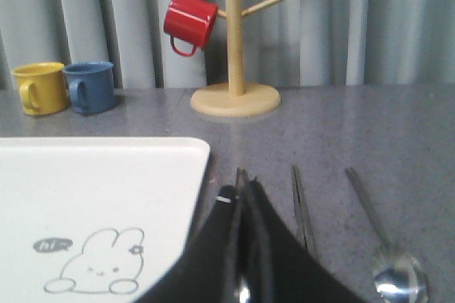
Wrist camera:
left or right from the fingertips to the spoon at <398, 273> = right
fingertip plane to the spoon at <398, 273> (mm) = 129
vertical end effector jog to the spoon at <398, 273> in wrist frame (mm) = down by 142
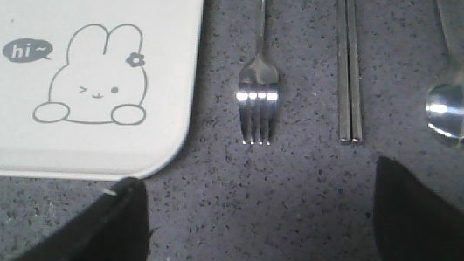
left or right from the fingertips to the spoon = right
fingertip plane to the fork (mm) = 155
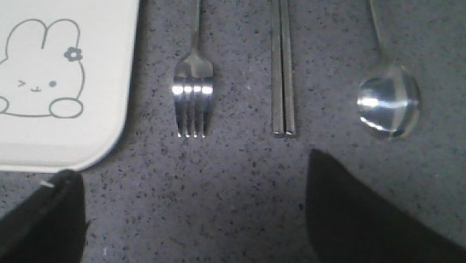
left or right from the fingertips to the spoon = right
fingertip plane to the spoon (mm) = 143
